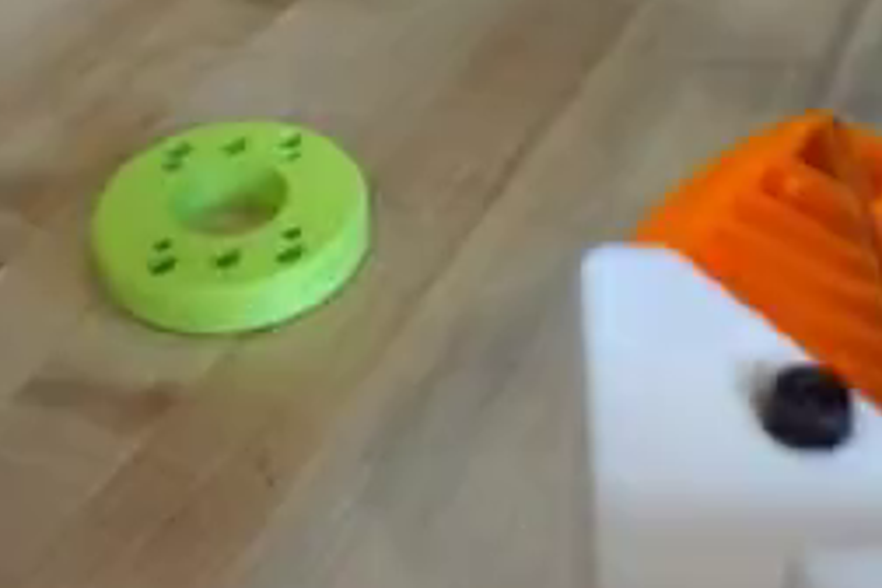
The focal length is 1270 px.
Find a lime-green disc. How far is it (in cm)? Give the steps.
Location: (232, 211)
Opposite edges: (92, 227), (369, 227)
Size in pixels = 369 - 92 = 277 px
Physical size ≈ 8.8 cm
Depth = focal length × physical size / size in pixels = 1270 × 8.8 / 277 = 40.3 cm
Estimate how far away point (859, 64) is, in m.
0.511
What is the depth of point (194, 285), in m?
0.384
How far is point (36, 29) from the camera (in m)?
0.534
